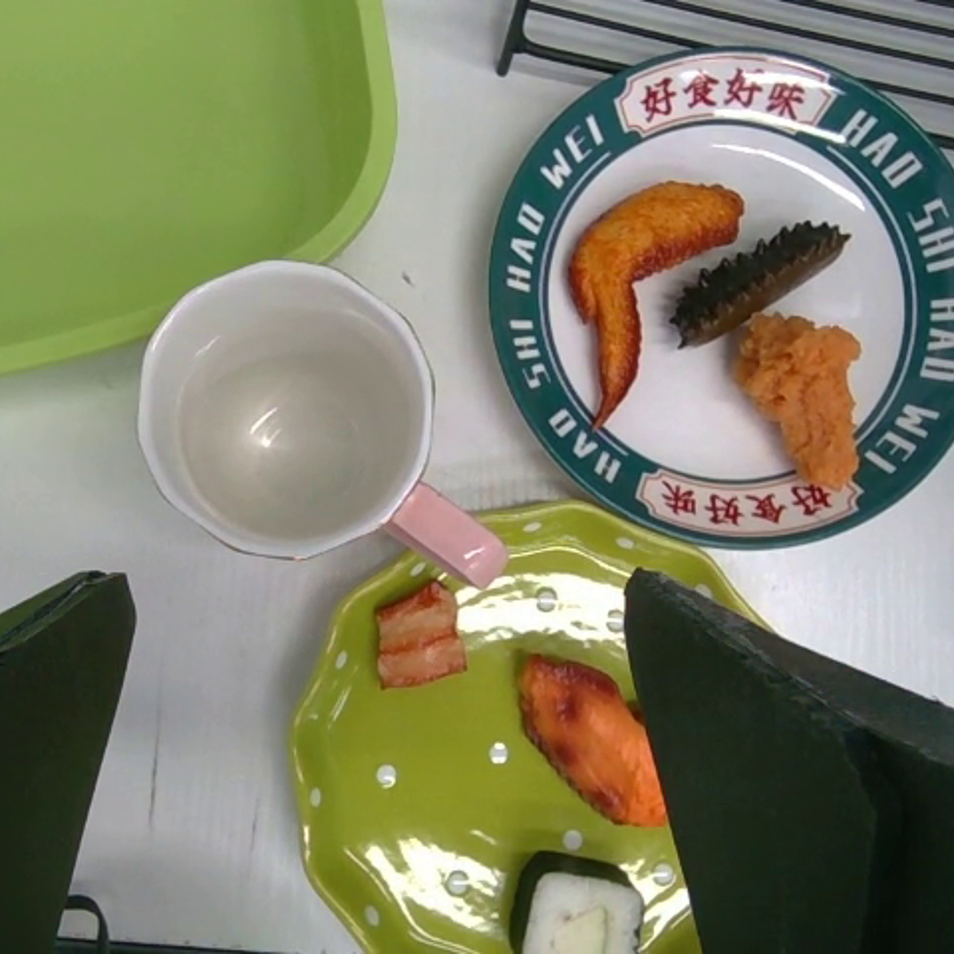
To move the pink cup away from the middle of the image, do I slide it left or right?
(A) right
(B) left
B
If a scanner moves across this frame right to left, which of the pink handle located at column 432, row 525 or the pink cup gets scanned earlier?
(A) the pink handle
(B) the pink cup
A
